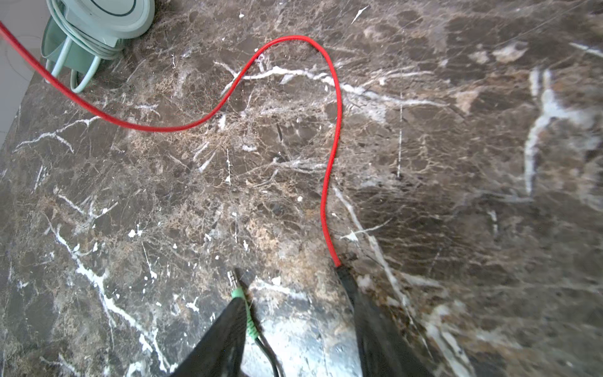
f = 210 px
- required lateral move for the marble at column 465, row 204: right
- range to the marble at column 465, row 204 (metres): 0.122
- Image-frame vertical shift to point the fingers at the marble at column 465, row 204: up
